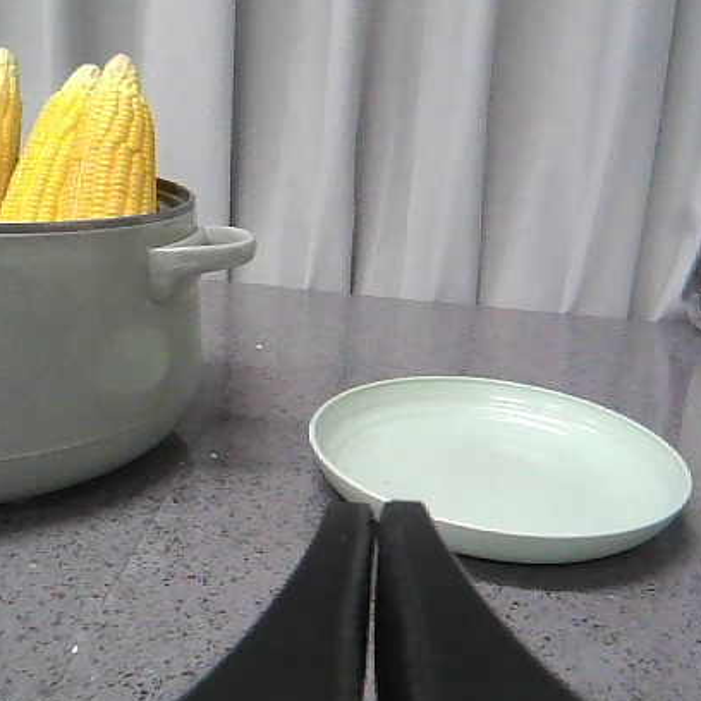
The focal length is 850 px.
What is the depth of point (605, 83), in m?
0.798
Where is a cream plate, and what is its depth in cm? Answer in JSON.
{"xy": [526, 473], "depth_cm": 46.9}
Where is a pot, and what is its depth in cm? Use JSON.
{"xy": [11, 361], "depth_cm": 35.2}
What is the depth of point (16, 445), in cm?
36.2
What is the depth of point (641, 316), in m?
0.866
